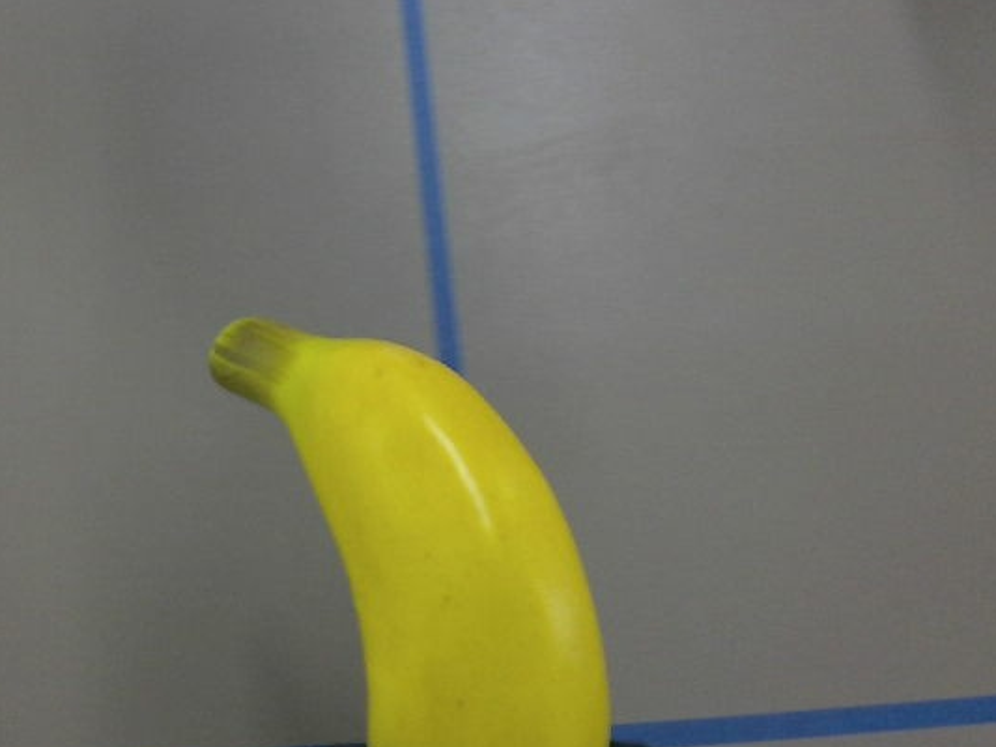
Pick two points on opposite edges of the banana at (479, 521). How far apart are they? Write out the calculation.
Real span ~ 3.8 cm
Edges: (348, 574), (551, 493)
Apparent span = sqrt((551 - 348)**2 + (574 - 493)**2) = 219 px
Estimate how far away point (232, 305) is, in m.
0.384
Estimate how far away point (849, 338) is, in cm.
38.1
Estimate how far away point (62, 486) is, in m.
0.368
